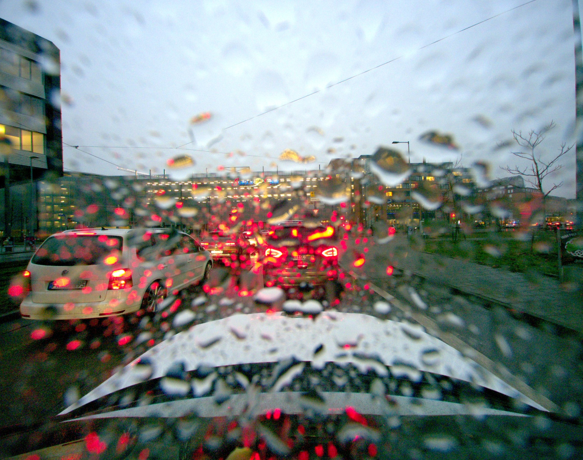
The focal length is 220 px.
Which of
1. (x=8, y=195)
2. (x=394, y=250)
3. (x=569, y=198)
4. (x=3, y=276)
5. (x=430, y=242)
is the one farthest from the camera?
(x=8, y=195)

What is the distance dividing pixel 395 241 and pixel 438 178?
5625mm

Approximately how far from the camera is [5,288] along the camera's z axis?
5640 mm

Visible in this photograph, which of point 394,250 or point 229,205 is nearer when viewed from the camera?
point 394,250

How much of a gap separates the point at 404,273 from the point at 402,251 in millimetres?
4804

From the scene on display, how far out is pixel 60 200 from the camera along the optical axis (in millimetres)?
79839

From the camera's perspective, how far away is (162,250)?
4.43 metres

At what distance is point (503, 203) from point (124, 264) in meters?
45.0

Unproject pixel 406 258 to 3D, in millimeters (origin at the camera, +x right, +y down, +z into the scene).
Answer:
(4900, 1299, 9683)

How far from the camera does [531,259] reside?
780cm

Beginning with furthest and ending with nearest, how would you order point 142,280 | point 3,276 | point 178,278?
1. point 3,276
2. point 178,278
3. point 142,280

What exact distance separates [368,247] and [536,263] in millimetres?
8530

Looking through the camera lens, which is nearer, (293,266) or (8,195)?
(293,266)

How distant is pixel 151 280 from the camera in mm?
3868

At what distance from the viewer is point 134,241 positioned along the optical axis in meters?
3.68

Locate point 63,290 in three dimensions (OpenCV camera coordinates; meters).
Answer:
(-3.47, 0.92, 3.25)

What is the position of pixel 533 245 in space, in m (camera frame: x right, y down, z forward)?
(9.37, 0.65, 8.60)

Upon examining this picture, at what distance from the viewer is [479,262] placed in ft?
25.6

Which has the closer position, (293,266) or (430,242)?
(293,266)

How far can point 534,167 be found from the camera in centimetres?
848

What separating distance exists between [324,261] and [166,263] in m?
3.28

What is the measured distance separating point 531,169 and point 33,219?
36.2m

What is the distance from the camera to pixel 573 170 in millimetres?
4986
